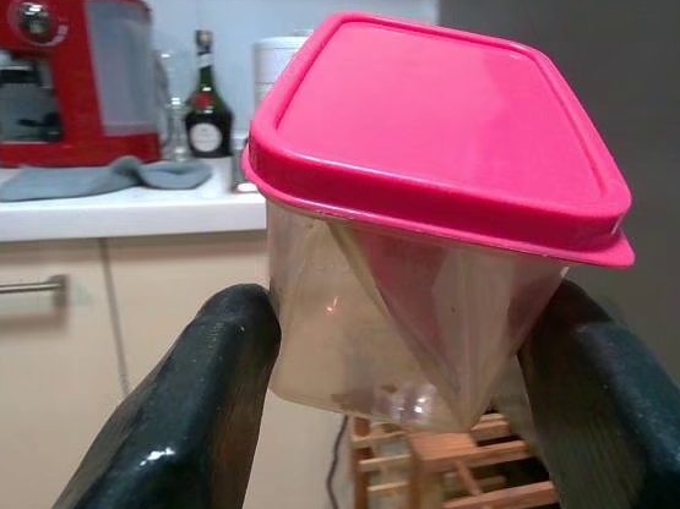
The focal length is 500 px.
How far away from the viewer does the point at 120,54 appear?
828 mm

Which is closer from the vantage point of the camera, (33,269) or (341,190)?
(341,190)

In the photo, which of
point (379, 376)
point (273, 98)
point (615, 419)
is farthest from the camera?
point (379, 376)

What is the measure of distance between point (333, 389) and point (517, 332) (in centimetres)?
4.5

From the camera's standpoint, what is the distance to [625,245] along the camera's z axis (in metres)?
0.07

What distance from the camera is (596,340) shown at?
7.3 cm

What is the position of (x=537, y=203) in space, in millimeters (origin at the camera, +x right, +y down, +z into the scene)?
(28, -7, 68)

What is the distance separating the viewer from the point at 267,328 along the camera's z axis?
3.76 inches

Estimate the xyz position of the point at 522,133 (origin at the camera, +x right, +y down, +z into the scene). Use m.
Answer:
(0.034, -0.023, 0.092)

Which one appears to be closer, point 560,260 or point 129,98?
point 560,260

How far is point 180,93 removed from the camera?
1014 mm

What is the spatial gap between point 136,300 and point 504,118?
1.980 feet

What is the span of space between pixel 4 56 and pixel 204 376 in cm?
104.6

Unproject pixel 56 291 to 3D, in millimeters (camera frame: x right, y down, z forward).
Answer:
(-336, 44, 601)

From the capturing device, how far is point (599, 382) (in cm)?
6.8

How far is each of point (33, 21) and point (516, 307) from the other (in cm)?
92.2

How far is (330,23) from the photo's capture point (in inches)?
4.97

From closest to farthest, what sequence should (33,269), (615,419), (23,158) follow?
1. (615,419)
2. (33,269)
3. (23,158)

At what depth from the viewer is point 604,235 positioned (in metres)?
0.07

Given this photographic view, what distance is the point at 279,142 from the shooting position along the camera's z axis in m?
0.07

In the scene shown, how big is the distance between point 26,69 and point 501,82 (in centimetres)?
94.5

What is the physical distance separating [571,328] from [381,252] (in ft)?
0.11

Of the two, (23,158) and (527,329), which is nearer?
(527,329)
